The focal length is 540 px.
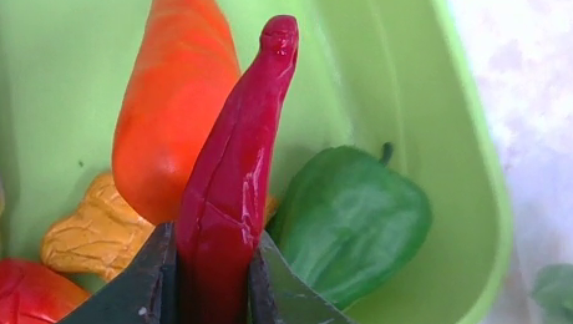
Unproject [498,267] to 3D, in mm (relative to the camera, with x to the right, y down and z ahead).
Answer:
(107, 54, 291)

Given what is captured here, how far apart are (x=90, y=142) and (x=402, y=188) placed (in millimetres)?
165

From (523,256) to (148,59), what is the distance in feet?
1.082

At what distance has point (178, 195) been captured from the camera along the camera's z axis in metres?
0.151

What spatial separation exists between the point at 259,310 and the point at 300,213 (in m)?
0.182

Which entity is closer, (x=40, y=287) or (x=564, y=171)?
(x=40, y=287)

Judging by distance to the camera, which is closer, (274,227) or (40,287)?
(40,287)

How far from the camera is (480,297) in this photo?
0.286 m

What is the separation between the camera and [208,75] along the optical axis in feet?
0.555

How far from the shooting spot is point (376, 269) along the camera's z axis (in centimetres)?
27.8

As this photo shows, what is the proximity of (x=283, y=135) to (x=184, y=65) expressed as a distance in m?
0.163

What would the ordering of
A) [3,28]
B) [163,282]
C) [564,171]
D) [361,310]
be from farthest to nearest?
[564,171], [361,310], [3,28], [163,282]

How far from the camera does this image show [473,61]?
401mm

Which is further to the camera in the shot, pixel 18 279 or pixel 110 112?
pixel 110 112

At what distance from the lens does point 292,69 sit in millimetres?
122

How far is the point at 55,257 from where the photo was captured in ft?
0.810

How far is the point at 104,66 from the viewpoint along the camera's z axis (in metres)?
0.285

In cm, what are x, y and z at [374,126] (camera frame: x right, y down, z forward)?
(5.2, -2.2, 34.0)

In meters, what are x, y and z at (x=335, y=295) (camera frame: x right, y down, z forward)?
(0.024, 0.069, 0.280)

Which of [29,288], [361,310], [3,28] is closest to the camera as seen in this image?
[29,288]

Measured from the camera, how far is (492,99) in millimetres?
406
